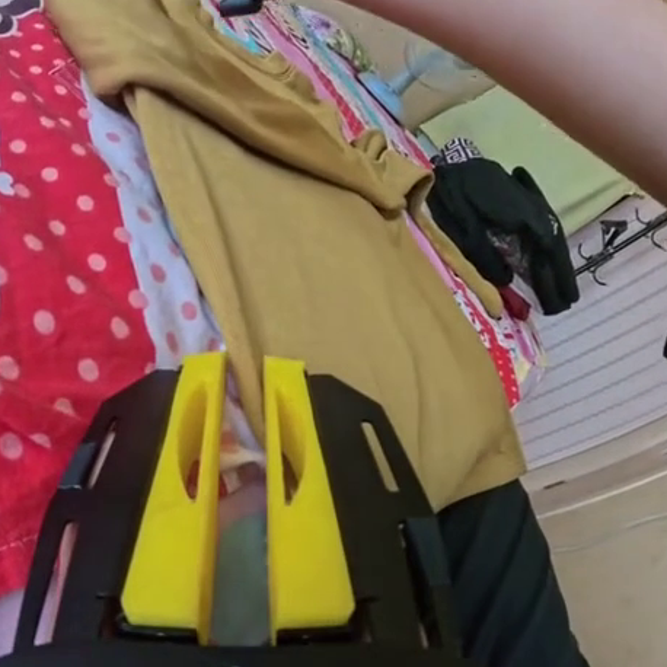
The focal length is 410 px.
Q: Estimate the distance from the camera to the point at [67, 226]. [centimeters] Tell me briefly.
A: 15.1 cm from the camera.
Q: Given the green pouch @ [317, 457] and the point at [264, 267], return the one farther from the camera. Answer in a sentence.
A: There isn't a green pouch in this view.
Q: Could you estimate how far the yellow jacket @ [302, 239] is from the camera? [centimeters] Answer in a sentence.
A: It's roughly 31.0 cm from the lens.
